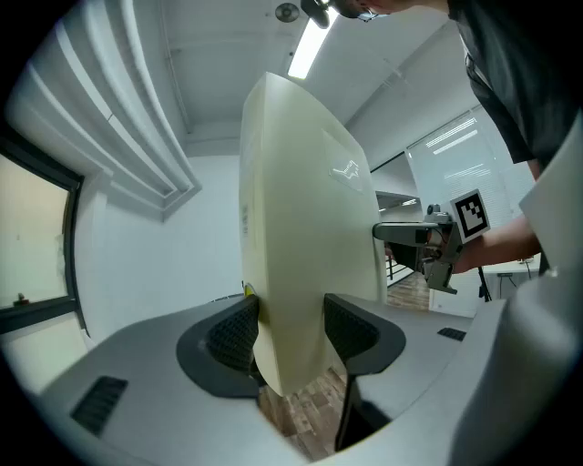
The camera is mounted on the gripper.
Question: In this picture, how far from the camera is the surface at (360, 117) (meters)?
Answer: 2.39 metres

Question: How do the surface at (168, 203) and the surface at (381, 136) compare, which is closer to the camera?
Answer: the surface at (168, 203)

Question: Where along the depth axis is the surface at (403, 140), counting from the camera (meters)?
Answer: 1.91 metres

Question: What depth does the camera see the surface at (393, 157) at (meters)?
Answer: 2.16 metres

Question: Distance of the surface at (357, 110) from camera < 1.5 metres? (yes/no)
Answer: no

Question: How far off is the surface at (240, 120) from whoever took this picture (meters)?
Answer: 2.08 metres

